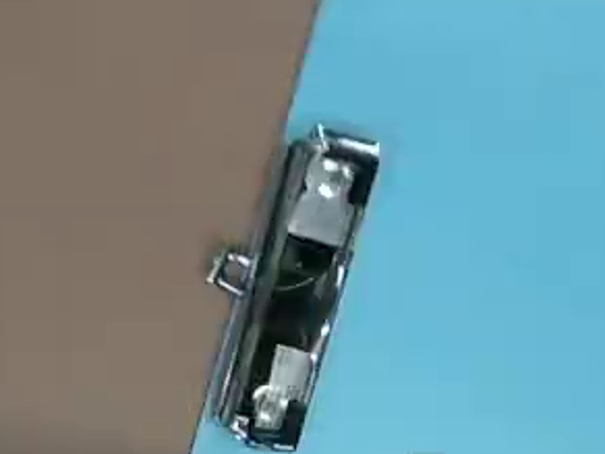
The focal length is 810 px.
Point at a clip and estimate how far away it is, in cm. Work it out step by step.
Position in the image: (291, 289)
Edge pixels: (233, 434), (322, 128)
Apparent span = sqrt((322 - 233)^2 + (434 - 128)^2) = 319 px
Physical span ≈ 9.6 cm
Distance from the camera = focal length * physical span / apparent span = 810 * 9.6 / 319 = 24.4 cm
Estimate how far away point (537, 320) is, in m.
0.24
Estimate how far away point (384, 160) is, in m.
0.24
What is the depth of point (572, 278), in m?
0.24
